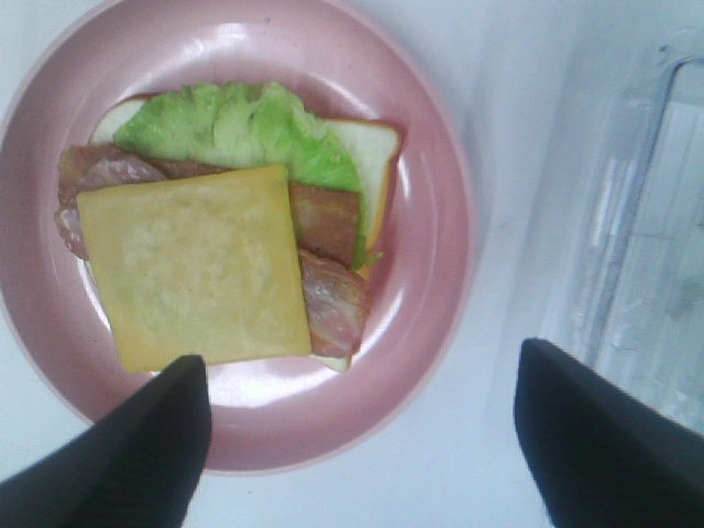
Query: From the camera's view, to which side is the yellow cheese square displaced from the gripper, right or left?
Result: left
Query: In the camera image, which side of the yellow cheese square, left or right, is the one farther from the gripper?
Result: left
